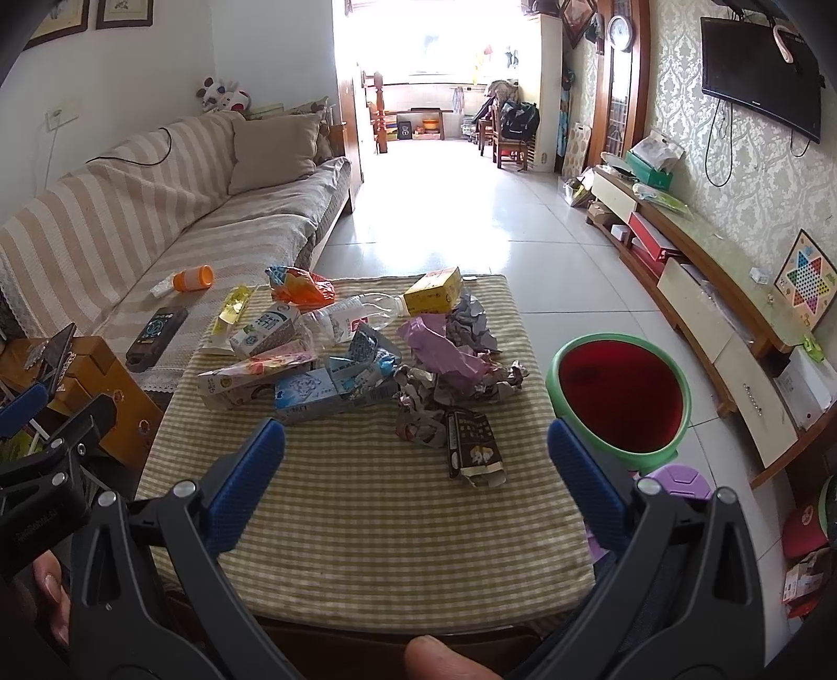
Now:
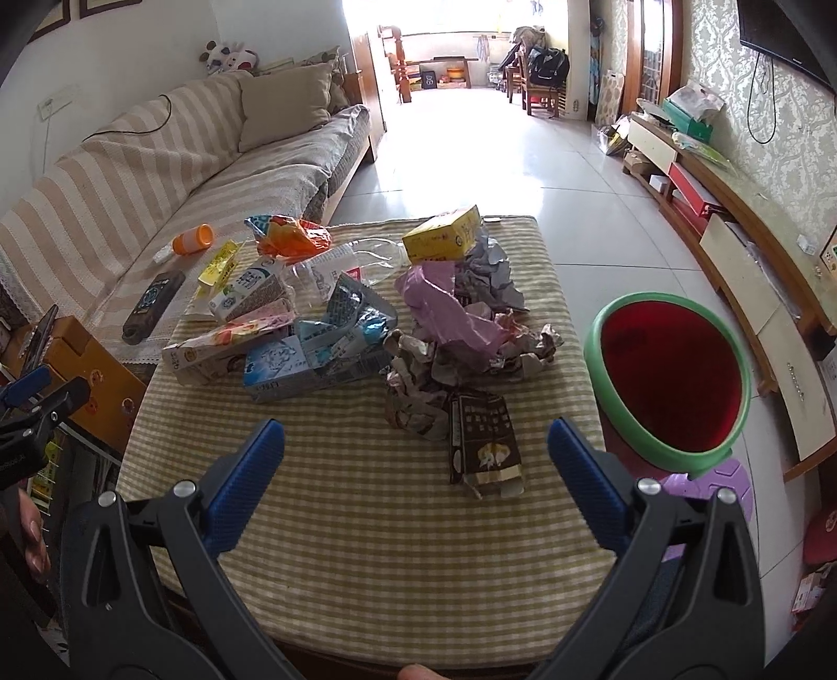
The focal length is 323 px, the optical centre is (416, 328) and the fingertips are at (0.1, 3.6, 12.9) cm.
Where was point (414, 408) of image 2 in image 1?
[421, 421]
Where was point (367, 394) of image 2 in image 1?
[379, 416]
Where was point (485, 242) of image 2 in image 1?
[468, 299]
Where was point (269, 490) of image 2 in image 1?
[300, 495]
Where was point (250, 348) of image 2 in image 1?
[277, 378]
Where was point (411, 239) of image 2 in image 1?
[411, 296]
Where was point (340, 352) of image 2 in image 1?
[363, 381]
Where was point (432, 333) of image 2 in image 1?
[432, 367]
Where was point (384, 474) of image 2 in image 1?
[397, 475]
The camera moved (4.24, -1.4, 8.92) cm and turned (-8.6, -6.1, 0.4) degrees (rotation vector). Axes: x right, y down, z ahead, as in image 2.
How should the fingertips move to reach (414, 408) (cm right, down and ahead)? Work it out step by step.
Same point in image 1: (421, 421)
Lens distortion: small
Without the rotation = (421, 421) rotated by (8.6, 6.1, -0.4) degrees = (455, 371)
Shift in x = 455 - 414 = 41 px
Pixels from centre = 455 - 416 = 39 px
Depth = (focal length * move right - pixels from centre * move ahead) / shift = (323 * 4.24 - 39 * 8.92) / 41 = (1369.52 - 347.88) / 41 = 1021.64 / 41 = 24.9 cm
Right of the camera ~ -0.2 cm
Down from the camera ~ 6.4 cm
Offset = (right, down, depth) - fingertips = (-0.2, 6.4, 24.9) - (0.1, 3.6, 12.9) = (-0.3, 2.8, 12.0) cm
If I closed now, would that point be between the fingertips? no
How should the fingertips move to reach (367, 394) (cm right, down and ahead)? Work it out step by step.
Same point in image 1: (379, 416)
Lens distortion: small
Without the rotation = (379, 416) rotated by (8.6, 6.1, -0.4) degrees = (415, 365)
Shift in x = 415 - 367 = 48 px
Pixels from centre = 415 - 416 = -1 px
Depth = (focal length * move right - pixels from centre * move ahead) / shift = (323 * 4.24 - (-1) * 8.92) / 48 = (1369.52 - (-8.92)) / 48 = 1378.44 / 48 = 28.7 cm
Right of the camera ~ -4.5 cm
Down from the camera ~ 6.0 cm
Offset = (right, down, depth) - fingertips = (-4.5, 6.0, 28.7) - (0.1, 3.6, 12.9) = (-4.6, 2.4, 15.8) cm
If I closed now, would that point be between the fingertips? no
